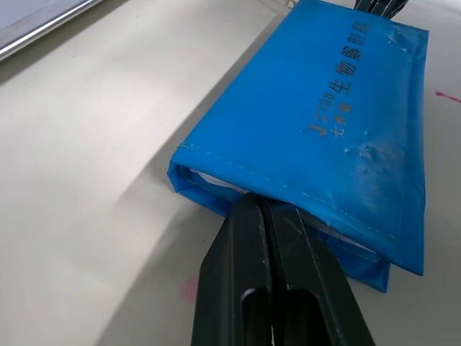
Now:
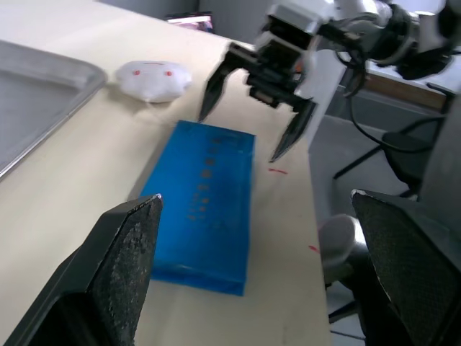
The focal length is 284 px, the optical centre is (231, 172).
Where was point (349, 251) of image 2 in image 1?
out of view
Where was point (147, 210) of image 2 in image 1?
on the gripper
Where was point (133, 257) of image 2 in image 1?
on the gripper
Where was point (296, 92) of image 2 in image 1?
out of view
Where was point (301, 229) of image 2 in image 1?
out of view
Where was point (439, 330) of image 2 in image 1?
on the gripper
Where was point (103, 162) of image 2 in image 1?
[189, 49]
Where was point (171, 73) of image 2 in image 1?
out of view
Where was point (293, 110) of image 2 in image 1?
out of view
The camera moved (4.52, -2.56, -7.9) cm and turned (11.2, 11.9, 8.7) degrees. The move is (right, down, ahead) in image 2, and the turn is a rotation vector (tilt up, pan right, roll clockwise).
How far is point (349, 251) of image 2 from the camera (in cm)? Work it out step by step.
Match in image 1: out of view, so can't triangulate
Estimated depth ~ 37.6 cm
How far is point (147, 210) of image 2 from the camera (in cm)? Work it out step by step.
Match in image 1: it moves with the camera, so can't triangulate
Estimated depth ~ 8.7 cm
